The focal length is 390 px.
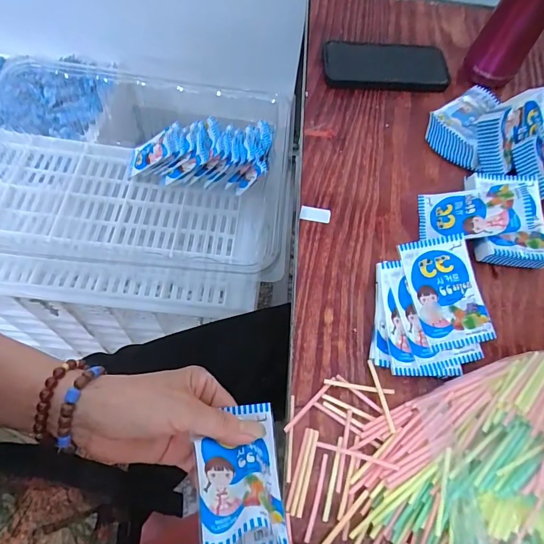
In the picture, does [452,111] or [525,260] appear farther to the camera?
[452,111]

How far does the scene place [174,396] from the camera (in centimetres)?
27.8

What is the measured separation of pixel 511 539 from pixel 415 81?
509 mm

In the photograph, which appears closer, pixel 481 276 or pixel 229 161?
pixel 481 276

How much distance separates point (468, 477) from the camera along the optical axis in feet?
0.948

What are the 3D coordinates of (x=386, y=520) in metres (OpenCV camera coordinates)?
(0.085, 0.186, 0.295)

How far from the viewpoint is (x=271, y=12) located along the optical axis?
883 millimetres

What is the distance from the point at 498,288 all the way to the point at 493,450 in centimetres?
17.0

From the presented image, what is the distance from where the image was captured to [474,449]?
0.996ft

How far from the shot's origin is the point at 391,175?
0.456m

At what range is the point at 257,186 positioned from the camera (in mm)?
655

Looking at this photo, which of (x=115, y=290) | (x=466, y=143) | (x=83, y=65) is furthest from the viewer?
(x=83, y=65)

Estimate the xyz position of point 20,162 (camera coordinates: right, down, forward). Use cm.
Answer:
(-44.3, -19.3, 69.4)

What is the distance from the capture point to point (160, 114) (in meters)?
1.136

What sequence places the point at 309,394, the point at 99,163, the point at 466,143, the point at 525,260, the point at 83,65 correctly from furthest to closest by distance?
the point at 83,65
the point at 99,163
the point at 466,143
the point at 525,260
the point at 309,394

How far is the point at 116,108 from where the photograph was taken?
1.193 meters

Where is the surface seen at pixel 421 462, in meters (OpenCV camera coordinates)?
(0.116, 0.148, 0.306)

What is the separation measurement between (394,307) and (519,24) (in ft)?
1.306

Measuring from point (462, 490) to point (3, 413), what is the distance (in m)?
0.335

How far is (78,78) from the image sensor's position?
3.221 ft

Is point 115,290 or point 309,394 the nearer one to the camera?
point 309,394

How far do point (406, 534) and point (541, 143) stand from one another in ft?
1.382

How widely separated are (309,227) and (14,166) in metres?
0.582
